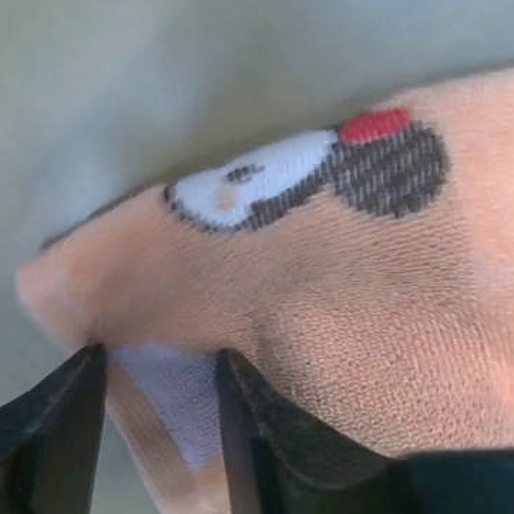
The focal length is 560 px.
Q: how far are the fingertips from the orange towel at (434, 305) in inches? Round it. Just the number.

3

